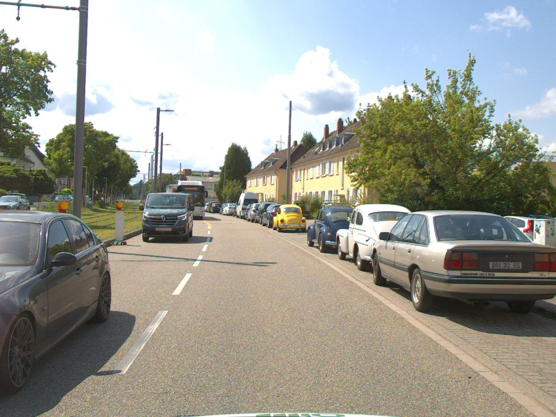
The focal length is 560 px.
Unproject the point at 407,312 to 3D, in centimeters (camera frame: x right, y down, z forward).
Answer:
(189, 145, 821)

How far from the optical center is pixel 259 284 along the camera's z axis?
10.8 m

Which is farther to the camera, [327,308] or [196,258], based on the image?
[196,258]

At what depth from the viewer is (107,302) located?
7209 millimetres

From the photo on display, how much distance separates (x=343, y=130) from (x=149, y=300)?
58411mm

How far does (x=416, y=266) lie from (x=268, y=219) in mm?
27585

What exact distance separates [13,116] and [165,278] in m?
30.8

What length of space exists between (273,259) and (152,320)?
8.57m

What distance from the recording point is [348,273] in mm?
12818

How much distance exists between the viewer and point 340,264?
1430 cm

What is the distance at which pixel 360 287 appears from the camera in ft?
34.7

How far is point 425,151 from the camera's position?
40.5 m

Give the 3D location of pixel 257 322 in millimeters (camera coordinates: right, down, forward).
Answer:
(-270, 1431, 7409)

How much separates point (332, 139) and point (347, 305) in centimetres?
5279

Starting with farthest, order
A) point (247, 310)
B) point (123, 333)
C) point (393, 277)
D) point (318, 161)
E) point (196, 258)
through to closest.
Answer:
point (318, 161), point (196, 258), point (393, 277), point (247, 310), point (123, 333)

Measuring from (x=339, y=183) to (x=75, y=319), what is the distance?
49173 mm

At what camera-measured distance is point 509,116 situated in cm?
3321

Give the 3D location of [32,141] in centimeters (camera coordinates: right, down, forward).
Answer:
(-1745, -451, 3964)

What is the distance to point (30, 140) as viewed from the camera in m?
39.6

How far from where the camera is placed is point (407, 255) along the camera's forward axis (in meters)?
8.88

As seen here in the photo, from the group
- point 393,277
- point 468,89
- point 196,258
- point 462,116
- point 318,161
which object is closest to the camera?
point 393,277

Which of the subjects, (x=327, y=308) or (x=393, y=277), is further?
(x=393, y=277)
